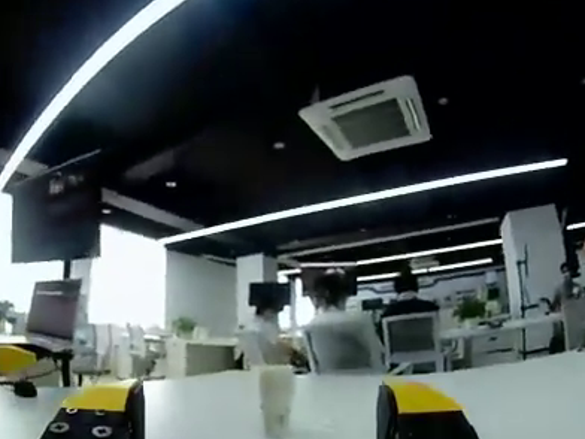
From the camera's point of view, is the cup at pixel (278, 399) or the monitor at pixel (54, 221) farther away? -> The monitor is further.
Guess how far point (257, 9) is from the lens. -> Depth: 178.4 centimeters.
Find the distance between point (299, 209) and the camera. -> It's about 465.0 centimeters away.
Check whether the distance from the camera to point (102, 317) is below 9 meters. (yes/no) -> Yes
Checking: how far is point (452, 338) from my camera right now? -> That's 233.4 centimeters.
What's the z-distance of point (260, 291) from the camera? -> Point (260, 291) sits about 425.0 centimeters away.
